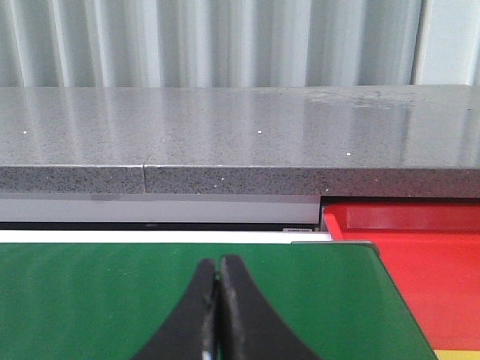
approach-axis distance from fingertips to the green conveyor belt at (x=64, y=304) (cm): 16
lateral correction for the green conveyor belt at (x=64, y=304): left
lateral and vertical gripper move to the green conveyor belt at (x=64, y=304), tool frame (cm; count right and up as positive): [-12, -13]
